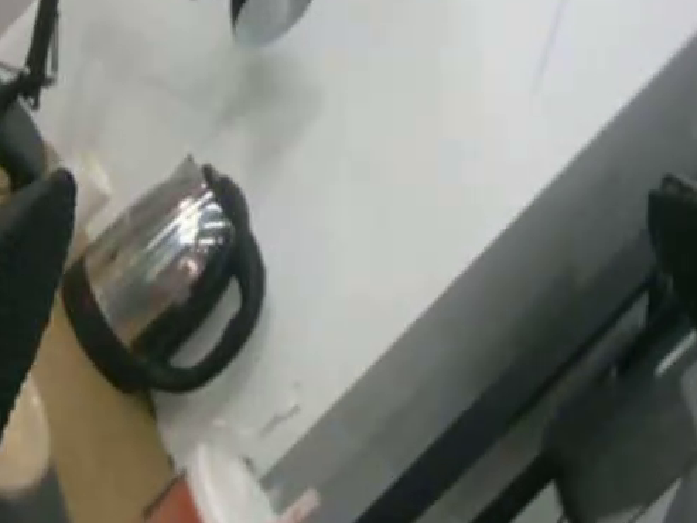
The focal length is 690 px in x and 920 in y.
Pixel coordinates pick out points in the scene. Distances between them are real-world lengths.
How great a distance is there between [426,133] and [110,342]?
1.484ft

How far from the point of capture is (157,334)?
0.868 meters

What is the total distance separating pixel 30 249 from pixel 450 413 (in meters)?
1.018

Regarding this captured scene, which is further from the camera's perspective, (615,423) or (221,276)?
(221,276)

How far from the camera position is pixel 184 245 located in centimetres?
84.4

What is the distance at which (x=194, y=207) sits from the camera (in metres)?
0.848

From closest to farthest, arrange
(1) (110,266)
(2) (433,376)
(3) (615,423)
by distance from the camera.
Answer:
1. (3) (615,423)
2. (1) (110,266)
3. (2) (433,376)

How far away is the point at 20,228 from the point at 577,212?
90.8 centimetres

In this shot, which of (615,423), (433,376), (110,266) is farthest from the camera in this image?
(433,376)

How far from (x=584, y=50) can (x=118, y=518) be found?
2.249 ft

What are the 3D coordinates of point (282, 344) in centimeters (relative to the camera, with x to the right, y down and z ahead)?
(-8.9, 8.1, 91.6)

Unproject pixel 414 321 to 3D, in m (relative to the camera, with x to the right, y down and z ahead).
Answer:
(0.080, 0.054, 0.862)

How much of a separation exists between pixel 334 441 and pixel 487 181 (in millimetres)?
320

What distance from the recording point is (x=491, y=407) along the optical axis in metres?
0.913

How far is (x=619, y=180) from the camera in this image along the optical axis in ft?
3.126

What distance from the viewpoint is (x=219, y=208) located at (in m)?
0.857

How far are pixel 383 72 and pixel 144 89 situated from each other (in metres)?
0.416

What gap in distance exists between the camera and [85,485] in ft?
2.283

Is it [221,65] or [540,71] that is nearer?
[540,71]

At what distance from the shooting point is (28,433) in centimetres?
53.0

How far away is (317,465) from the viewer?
932 millimetres

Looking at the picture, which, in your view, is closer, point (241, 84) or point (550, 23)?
point (550, 23)

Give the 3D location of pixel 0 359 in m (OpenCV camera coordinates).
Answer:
(-0.048, 0.010, 0.093)
